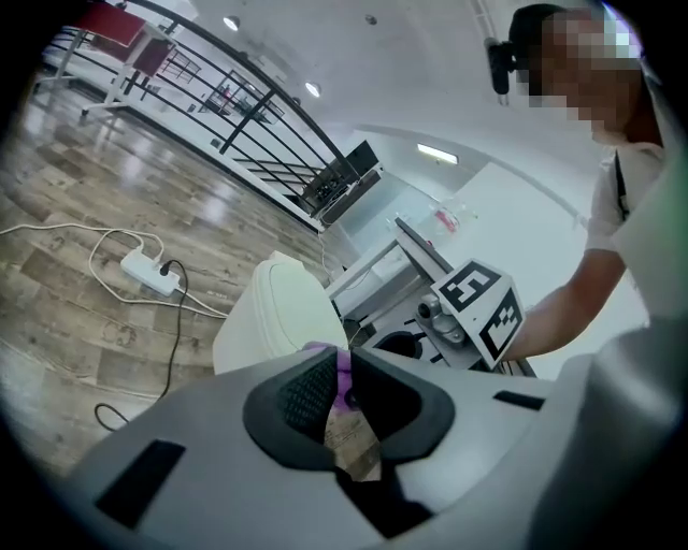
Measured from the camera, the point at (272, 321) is 261 millimeters away.
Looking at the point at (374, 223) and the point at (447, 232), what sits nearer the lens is the point at (447, 232).
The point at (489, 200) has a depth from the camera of 1099 millimeters.
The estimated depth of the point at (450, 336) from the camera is 132 millimeters.
